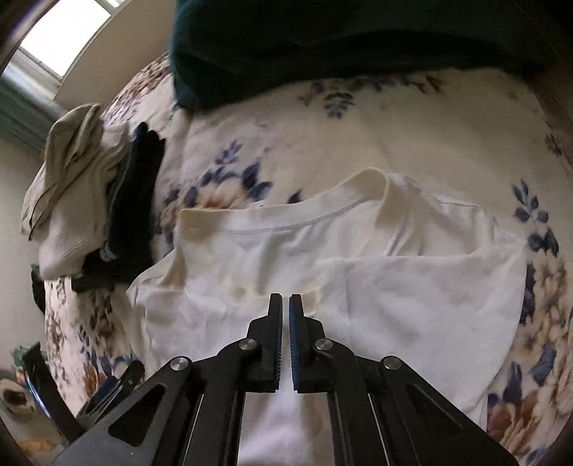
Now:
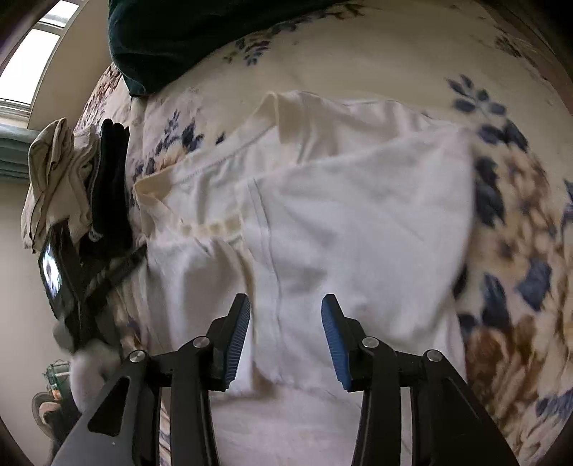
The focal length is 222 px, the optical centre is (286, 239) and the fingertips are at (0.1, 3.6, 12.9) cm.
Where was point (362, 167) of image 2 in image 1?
[450, 272]
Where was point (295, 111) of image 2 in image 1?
[401, 199]
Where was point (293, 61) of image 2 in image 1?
[381, 130]
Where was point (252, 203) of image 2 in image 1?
[337, 286]
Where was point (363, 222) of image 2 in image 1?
[440, 323]
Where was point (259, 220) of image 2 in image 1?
[339, 306]
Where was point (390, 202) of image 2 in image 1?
[464, 307]
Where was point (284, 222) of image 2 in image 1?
[365, 313]
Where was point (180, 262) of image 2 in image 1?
[228, 331]
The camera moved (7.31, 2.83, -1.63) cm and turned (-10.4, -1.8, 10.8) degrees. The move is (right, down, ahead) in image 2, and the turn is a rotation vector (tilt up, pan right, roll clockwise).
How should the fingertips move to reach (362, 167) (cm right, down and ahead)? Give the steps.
Match in image 1: (450, 272)
Lens distortion: too large to triangulate
Depth ≈ 14.8 cm
Right of the camera ≈ 5.6 cm
Down from the camera ≈ -5.2 cm
From the fingertips = (right, down, depth) - fingertips = (5.6, -5.2, 14.8) - (0.1, 3.6, 12.9) = (5.5, -8.8, 1.9) cm
Between the fingers? no
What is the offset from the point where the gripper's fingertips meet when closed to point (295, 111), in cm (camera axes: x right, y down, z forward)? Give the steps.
Match in image 1: (401, 199)
Lens distortion: too large to triangulate
Depth ≈ 16.0 cm
Right of the camera ≈ 0.8 cm
Down from the camera ≈ -10.4 cm
From the fingertips = (right, down, depth) - fingertips = (0.8, -10.4, 16.0) - (0.1, 3.6, 12.9) = (0.7, -14.0, 3.1) cm
Between the fingers? no
